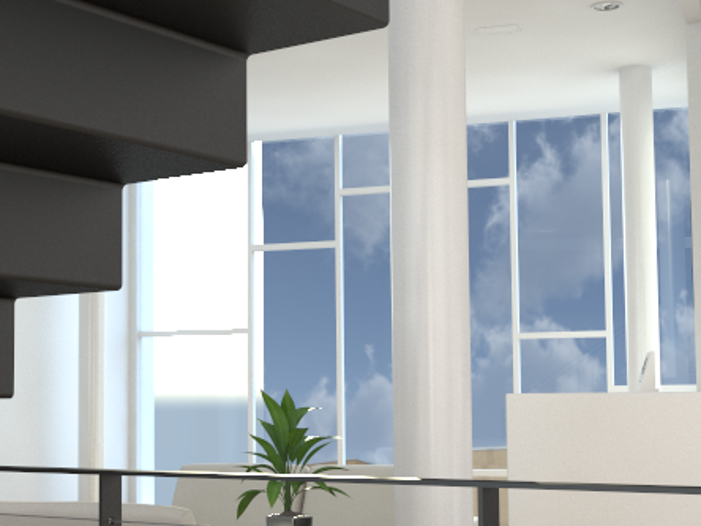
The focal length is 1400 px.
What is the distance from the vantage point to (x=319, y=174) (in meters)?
8.22

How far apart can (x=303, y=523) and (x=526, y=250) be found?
11.0 feet

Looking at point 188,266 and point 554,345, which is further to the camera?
point 188,266

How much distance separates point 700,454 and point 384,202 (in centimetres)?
502

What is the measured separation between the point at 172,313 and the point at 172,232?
49cm

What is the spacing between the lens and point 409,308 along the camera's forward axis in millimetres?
2658

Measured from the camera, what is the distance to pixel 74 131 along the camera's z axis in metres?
1.77

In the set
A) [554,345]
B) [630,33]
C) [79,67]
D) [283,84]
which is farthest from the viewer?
[554,345]

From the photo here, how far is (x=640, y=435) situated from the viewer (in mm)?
3208

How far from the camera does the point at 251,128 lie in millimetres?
7936

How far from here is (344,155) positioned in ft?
26.9

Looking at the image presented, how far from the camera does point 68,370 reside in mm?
7671

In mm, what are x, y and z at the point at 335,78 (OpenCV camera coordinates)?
(-76, -888, 6790)

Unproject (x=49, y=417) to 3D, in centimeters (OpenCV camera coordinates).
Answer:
(-162, 84, 744)

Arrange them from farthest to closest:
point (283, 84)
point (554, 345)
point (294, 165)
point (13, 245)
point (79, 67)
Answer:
point (294, 165) > point (554, 345) > point (283, 84) > point (13, 245) > point (79, 67)

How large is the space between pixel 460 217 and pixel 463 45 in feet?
1.11

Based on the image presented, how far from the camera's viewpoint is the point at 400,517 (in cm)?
264

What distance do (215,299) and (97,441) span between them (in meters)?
1.35

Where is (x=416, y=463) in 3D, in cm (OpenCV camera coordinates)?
(12, 37, 262)

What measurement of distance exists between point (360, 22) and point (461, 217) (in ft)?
2.75

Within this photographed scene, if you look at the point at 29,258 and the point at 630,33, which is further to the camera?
the point at 630,33

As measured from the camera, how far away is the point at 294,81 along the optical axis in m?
6.83

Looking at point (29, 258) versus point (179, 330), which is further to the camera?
point (179, 330)
